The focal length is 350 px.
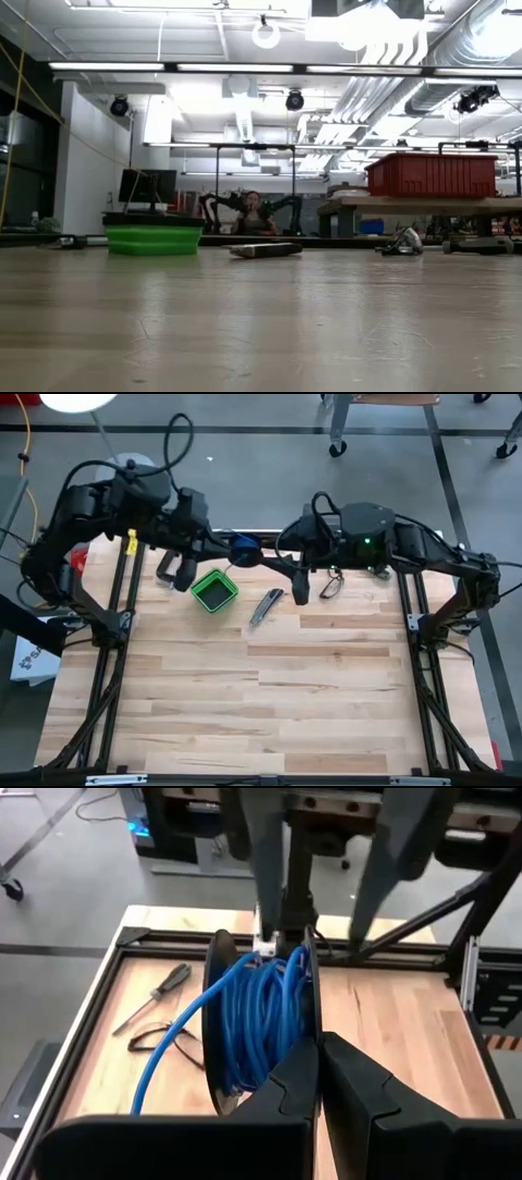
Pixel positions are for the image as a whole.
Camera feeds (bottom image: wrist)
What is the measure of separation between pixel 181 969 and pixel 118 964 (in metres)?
0.138

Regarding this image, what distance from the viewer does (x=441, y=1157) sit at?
37mm

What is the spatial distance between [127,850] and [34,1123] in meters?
2.444

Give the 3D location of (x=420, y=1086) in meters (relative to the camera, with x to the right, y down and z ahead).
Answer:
(0.279, 0.180, 0.594)

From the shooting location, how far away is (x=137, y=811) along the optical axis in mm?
2331

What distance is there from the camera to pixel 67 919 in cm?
208.1

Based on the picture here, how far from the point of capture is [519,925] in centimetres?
214.8

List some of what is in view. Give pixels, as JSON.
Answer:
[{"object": "wire", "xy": [146, 1071]}]

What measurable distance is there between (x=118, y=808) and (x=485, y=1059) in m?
3.292

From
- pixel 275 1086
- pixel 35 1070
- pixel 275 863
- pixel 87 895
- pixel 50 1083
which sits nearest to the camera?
pixel 275 1086

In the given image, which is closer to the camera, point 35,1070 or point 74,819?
point 35,1070

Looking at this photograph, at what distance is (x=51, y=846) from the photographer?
262.3 cm

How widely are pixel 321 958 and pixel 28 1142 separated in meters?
0.600

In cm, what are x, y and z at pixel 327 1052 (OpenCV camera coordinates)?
(1.7, 1.7, 8.7)

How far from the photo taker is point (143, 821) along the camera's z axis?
2370mm

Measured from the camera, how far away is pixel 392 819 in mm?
131

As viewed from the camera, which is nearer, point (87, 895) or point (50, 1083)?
point (50, 1083)

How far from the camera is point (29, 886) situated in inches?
90.35
